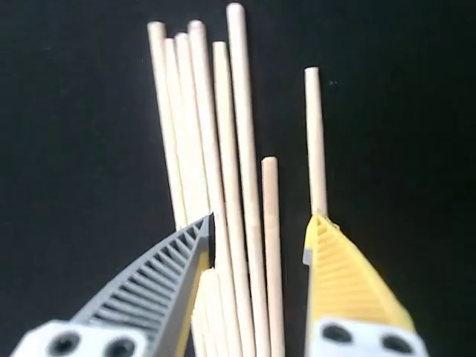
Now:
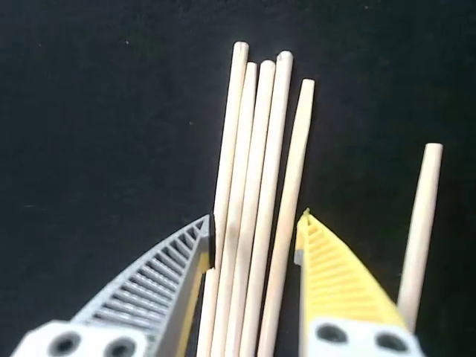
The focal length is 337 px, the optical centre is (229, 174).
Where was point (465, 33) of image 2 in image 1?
out of view
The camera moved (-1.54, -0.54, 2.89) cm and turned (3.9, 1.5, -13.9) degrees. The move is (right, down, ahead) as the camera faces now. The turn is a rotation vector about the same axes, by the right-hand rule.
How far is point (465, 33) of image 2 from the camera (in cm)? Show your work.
In image 1: out of view, so can't triangulate
Depth ~ 11.9 cm
